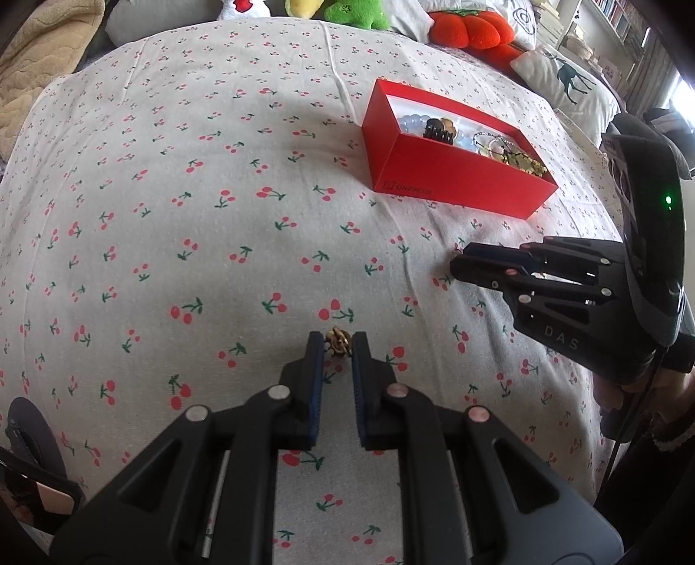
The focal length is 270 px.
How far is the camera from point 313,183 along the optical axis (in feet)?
0.570

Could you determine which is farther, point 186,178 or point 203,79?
point 203,79

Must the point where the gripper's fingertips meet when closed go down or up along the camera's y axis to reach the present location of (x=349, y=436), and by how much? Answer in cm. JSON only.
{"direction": "down", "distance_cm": 4.1}

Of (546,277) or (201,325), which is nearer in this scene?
(201,325)

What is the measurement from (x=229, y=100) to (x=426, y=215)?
214 millimetres

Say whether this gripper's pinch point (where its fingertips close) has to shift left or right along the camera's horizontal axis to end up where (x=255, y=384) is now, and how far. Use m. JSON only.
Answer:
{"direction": "left", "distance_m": 0.037}

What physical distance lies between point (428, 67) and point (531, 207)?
30.9cm

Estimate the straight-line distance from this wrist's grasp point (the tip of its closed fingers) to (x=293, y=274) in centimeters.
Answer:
4.2

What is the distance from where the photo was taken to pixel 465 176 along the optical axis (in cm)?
17.7

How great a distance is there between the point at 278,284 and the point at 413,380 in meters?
0.086

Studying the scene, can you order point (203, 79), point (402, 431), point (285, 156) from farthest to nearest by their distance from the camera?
point (203, 79) → point (285, 156) → point (402, 431)

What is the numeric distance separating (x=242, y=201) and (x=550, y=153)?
1.746 ft

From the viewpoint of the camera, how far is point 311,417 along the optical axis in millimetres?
66

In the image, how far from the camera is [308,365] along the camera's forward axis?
0.289 ft

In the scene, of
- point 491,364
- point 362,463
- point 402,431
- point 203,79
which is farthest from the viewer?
point 203,79

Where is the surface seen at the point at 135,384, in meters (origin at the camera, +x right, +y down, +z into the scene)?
(-0.101, 0.056, 0.098)

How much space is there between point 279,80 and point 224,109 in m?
0.080

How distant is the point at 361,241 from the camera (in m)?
0.160

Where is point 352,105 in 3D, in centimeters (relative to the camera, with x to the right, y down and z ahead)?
(1.7, -17.5, 23.8)

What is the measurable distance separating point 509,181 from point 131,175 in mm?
301

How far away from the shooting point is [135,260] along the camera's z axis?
12.5 centimetres

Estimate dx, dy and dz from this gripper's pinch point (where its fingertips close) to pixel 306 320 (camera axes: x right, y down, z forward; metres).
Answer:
(-0.014, -0.012, 0.001)

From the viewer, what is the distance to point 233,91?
0.213 m

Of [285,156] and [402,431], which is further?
[285,156]

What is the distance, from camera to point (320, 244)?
15.2cm

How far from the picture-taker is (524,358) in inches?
5.71

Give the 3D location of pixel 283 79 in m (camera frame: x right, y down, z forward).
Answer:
(-0.058, -0.217, 0.237)
